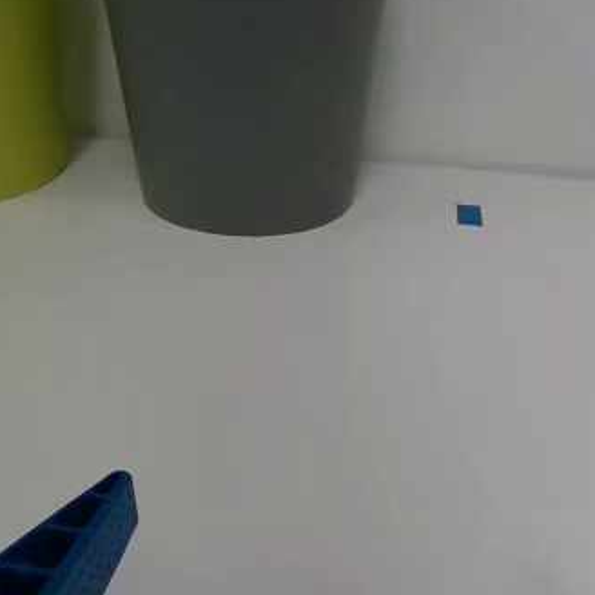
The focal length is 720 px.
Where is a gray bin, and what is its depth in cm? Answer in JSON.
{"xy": [245, 33], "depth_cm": 41.6}
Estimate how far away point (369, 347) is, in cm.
38.0
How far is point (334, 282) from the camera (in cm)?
44.0
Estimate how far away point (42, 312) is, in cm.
38.8
